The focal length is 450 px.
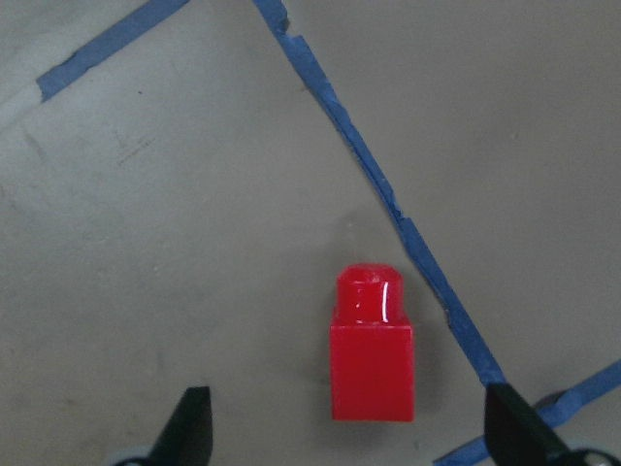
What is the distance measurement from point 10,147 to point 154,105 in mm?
70

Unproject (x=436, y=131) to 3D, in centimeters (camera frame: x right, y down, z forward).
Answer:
(5.2, -4.2, 18.9)

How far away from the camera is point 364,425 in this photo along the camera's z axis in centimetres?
20.2

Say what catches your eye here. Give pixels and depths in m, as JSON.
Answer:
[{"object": "red block", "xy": [372, 353], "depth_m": 0.168}]

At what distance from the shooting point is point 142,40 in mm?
193

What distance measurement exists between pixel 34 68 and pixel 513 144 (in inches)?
8.25

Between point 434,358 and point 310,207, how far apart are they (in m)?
0.09

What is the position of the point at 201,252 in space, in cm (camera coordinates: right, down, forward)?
(-4.9, 0.9, 20.0)

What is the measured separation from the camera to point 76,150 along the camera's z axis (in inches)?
7.86

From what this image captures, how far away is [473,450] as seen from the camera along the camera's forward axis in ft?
0.66

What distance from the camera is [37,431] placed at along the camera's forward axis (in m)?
0.21

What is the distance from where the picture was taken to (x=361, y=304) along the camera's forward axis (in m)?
0.17

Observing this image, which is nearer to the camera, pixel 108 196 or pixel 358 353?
pixel 358 353

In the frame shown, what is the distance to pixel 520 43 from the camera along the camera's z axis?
18.4cm

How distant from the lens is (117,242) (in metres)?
0.20

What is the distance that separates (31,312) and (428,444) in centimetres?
19.1

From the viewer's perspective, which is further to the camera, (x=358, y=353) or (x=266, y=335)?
(x=266, y=335)
